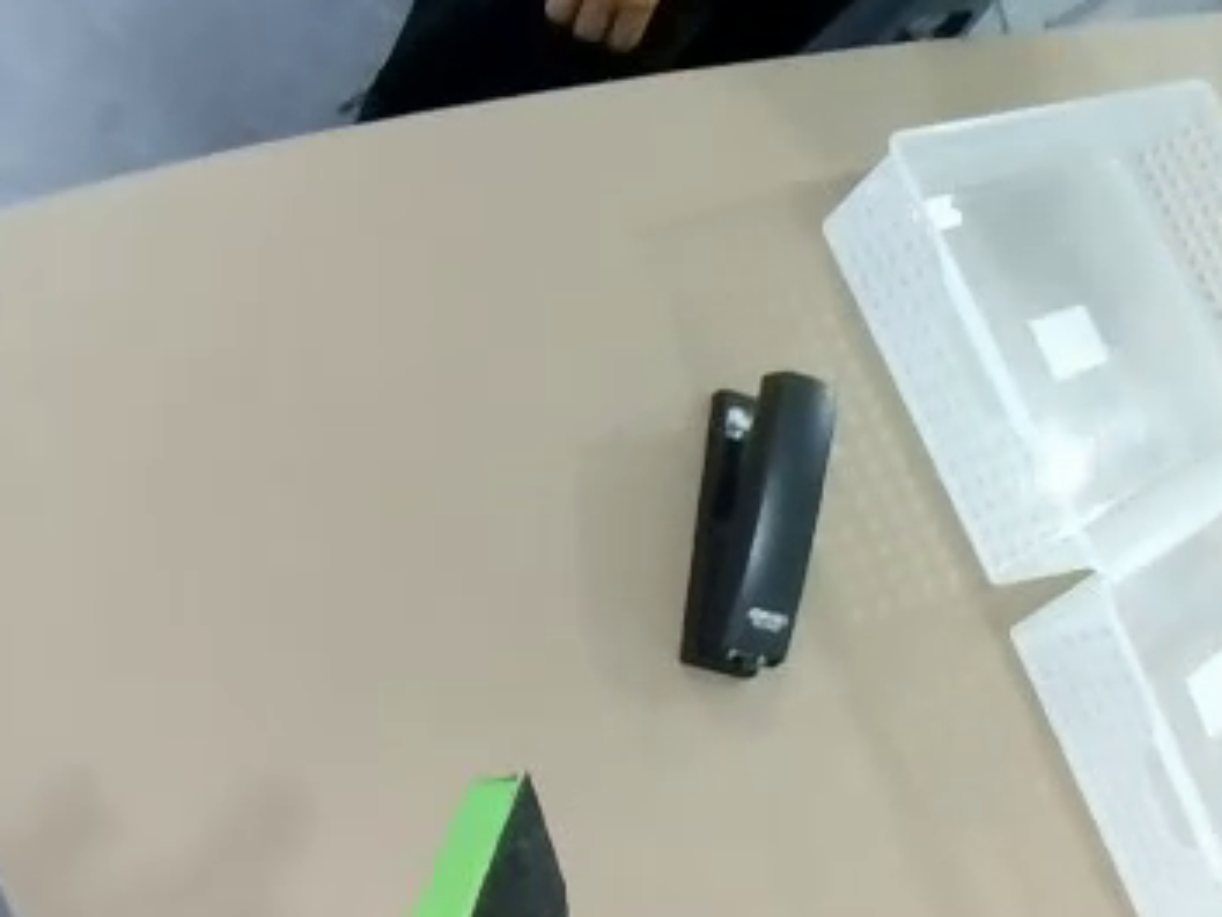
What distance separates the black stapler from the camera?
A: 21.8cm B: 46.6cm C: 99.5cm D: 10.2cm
B
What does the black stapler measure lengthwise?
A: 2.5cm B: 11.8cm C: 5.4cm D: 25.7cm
B
